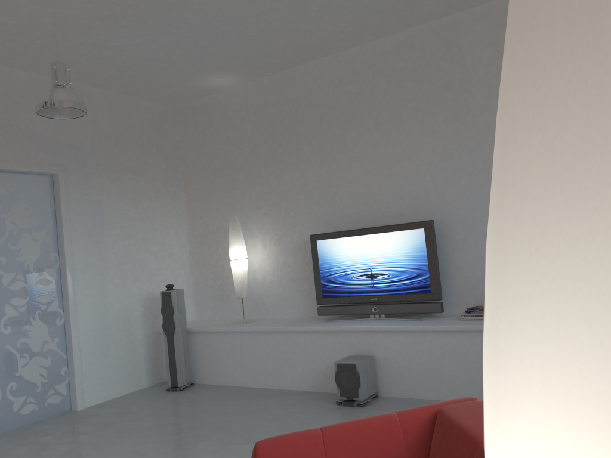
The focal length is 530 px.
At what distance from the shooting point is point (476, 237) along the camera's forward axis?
16.3ft

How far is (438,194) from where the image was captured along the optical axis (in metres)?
5.15

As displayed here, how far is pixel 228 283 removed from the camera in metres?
6.64

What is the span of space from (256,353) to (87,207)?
244 centimetres

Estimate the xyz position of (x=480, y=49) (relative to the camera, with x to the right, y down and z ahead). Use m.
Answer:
(1.62, -1.67, 4.91)

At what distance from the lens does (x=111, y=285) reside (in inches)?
235

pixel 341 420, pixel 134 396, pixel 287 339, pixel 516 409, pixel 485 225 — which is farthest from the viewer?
pixel 134 396

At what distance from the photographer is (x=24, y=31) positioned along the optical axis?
452 centimetres

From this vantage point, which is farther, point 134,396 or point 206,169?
point 206,169

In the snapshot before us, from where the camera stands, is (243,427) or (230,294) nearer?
(243,427)

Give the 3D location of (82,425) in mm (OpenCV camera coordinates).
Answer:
(-2061, 1818, 4894)

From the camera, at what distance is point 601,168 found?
0.25 meters

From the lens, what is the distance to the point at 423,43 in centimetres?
521

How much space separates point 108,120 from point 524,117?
6439mm

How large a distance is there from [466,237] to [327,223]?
154 centimetres

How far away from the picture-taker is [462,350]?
445 cm

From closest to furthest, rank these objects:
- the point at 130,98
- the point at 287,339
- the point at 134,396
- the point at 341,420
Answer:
the point at 341,420
the point at 287,339
the point at 134,396
the point at 130,98

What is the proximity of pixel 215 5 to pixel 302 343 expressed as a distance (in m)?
3.23

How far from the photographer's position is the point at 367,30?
5224mm

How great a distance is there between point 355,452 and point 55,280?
4.50m

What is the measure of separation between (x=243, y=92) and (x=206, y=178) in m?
1.19

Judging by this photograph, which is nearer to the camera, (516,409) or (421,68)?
(516,409)

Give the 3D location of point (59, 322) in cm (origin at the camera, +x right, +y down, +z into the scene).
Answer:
(-255, 97, 549)
